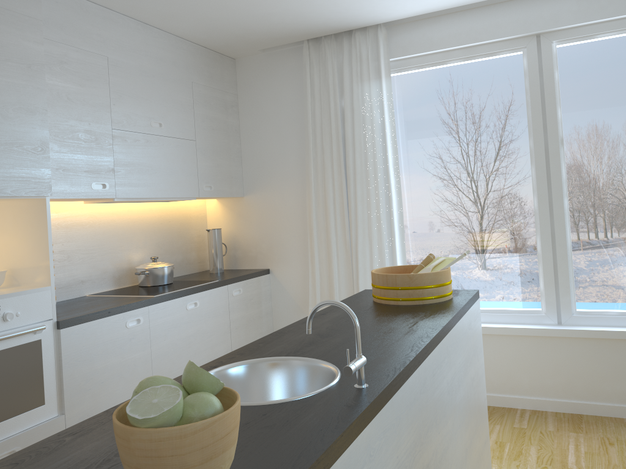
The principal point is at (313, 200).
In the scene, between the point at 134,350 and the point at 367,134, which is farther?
the point at 367,134

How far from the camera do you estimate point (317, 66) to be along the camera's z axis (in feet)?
13.6

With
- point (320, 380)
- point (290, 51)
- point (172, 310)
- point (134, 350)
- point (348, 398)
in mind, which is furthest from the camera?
point (290, 51)

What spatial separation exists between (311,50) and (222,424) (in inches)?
143

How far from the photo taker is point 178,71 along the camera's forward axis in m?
3.83

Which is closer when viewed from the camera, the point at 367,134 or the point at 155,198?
the point at 155,198

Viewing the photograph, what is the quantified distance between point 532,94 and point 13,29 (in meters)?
3.04

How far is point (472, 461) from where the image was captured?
7.41 ft

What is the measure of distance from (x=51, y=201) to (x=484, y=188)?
9.07ft

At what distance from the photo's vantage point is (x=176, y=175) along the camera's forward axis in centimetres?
374

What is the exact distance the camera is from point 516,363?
3.59 m

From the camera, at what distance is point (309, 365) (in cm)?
161

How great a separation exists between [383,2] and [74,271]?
102 inches

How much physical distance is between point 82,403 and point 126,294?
2.62 feet

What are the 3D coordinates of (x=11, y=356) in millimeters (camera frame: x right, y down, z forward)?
(-1326, 689, 2378)

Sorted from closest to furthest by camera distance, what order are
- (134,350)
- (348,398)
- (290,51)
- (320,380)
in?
(348,398), (320,380), (134,350), (290,51)

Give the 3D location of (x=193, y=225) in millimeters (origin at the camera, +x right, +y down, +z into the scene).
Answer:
(-991, 204, 4485)

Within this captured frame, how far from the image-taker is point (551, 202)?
3595 mm

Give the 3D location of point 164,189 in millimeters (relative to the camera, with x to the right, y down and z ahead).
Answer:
(-995, -72, 3615)

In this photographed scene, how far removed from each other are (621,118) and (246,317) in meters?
2.88

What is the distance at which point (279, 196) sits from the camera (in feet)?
14.3

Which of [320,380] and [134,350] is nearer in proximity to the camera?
[320,380]

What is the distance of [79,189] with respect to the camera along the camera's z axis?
9.81ft
